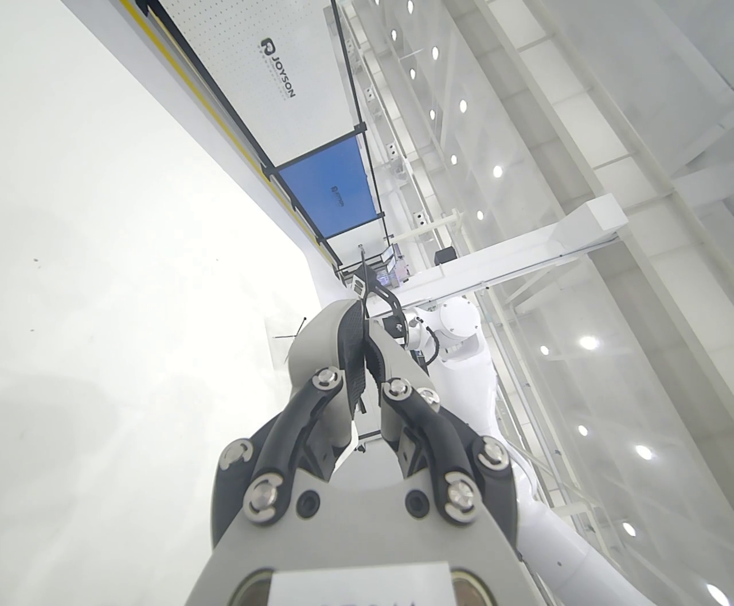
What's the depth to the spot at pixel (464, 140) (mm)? 4234 mm
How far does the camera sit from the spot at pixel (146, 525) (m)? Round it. 0.18 m
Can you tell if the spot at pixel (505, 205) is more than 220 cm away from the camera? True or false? True
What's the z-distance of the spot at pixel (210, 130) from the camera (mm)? 1704 mm
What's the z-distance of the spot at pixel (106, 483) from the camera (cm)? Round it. 16 cm
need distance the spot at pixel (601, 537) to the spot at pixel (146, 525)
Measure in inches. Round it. 230 in
